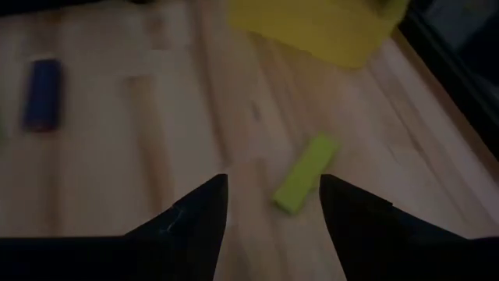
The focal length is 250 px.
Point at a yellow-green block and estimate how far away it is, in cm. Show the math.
Position in the image: (306, 172)
Opposite edges: (281, 209), (330, 138)
Size in pixels = √((330 − 281)² + (209 − 138)²) = 86 px
True size ≈ 7.7 cm
Depth = focal length × true size ÷ size in pixels = 250 × 7.7 ÷ 86 = 22.4 cm
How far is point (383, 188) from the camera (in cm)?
21.9
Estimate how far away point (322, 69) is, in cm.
27.4
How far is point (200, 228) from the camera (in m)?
0.068
